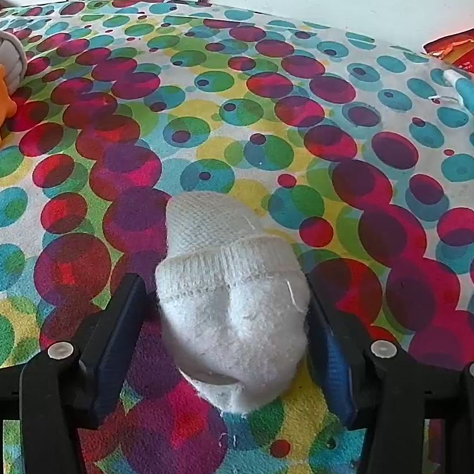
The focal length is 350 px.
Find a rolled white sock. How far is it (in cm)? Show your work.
Pixel: (230, 296)
Edge pixels: (157, 298), (307, 309)
Span in the image = sqrt((307 - 157)**2 + (309 - 298)**2) = 150 px
Real span ~ 4.3 cm
Distance from the camera = focal length * real span / span in the image = 350 * 4.3 / 150 = 10.0 cm
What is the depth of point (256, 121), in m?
0.187
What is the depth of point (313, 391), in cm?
10.3
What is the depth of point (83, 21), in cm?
28.2
